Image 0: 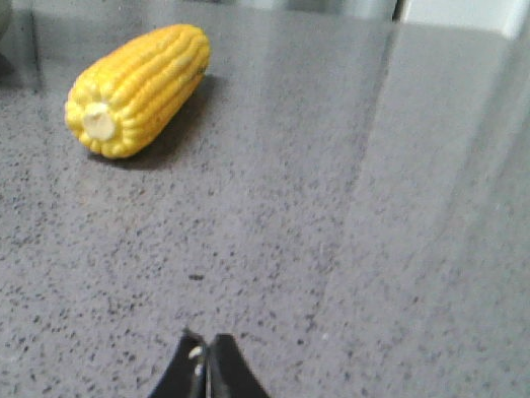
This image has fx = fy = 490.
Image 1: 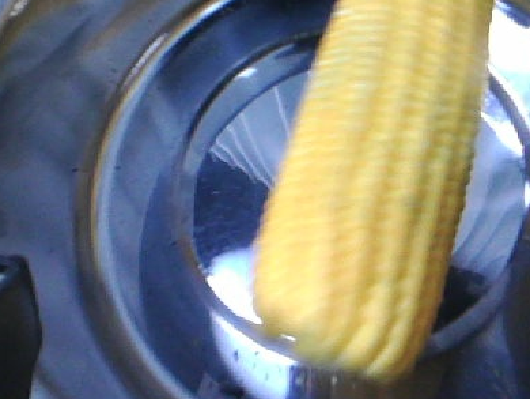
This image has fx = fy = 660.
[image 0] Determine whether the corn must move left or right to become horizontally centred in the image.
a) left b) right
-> b)
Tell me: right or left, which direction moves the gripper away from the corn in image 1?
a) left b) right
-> a)
